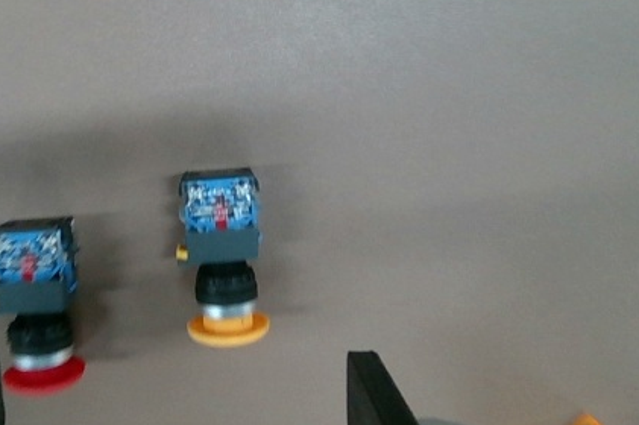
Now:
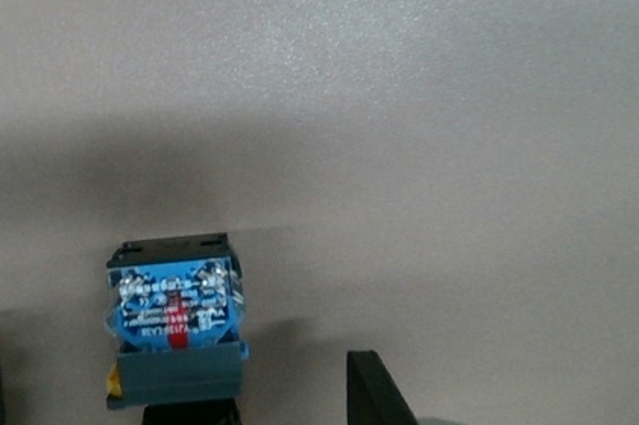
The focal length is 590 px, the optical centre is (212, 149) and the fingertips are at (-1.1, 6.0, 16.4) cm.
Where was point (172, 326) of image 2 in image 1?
[218, 217]
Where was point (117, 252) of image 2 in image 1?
[184, 175]
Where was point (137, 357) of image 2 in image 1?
[196, 236]
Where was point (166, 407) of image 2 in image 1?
[212, 265]
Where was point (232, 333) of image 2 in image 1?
[253, 222]
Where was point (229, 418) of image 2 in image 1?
[249, 274]
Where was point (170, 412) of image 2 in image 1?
[215, 267]
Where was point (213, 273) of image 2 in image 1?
[243, 187]
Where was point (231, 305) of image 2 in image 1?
[253, 206]
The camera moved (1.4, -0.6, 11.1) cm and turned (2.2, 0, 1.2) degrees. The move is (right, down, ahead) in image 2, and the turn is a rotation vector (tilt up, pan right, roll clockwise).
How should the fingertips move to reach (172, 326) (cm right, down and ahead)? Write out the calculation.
In image 1: (218, 217)
Lens distortion: small
Corrected for the turn = (218, 217) rotated by (-2.2, 0, -1.2) degrees = (220, 240)
Disparity in y = 240 − 326 = -86 px
Pixels from centre = 240 − 149 = 91 px
Depth = (focal length × move down − pixels from centre × move ahead) ÷ disparity = (590 × (-0.6) − 91 × 11.1) ÷ (-86) = (-354 − 1010.1) ÷ (-86) = -1364.1 ÷ (-86) = 15.9 cm
Right of the camera = (x − centre x) × depth ÷ focal length = (172 − 212) × 15.9 ÷ 590 = -1.1 cm
Down from the camera = (y − centre y) × depth ÷ focal length = (326 − 149) × 15.9 ÷ 590 = 4.8 cm
Offset = (right, down, depth) − fingertips = (-1.1, 4.8, 15.9) − (-1.1, 6.0, 16.4) = (0.0, -1.2, -0.5) cm
Between the fingers? maybe
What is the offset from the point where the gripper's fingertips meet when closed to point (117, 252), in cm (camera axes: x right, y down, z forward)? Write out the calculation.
In image 1: (184, 175)
Lens distortion: small
Corrected for the turn = (184, 175) rotated by (-2.2, 0, -1.2) degrees = (185, 198)
Disparity in x = 185 − 117 = 68 px
Pixels from centre = 185 − 212 = -27 px
Depth = (focal length × move right − pixels from centre × move ahead) ÷ disparity = (590 × 1.4 − (-27) × 11.1) ÷ 68 = (826 − (-299.7)) ÷ 68 = 1125.7 ÷ 68 = 16.6 cm
Right of the camera = (x − centre x) × depth ÷ focal length = (117 − 212) × 16.6 ÷ 590 = -2.7 cm
Down from the camera = (y − centre y) × depth ÷ focal length = (252 − 149) × 16.6 ÷ 590 = 2.9 cm
Offset = (right, down, depth) − fingertips = (-2.7, 2.9, 16.6) − (-1.1, 6.0, 16.4) = (-1.6, -3.1, 0.2) cm
Between the fingers? no
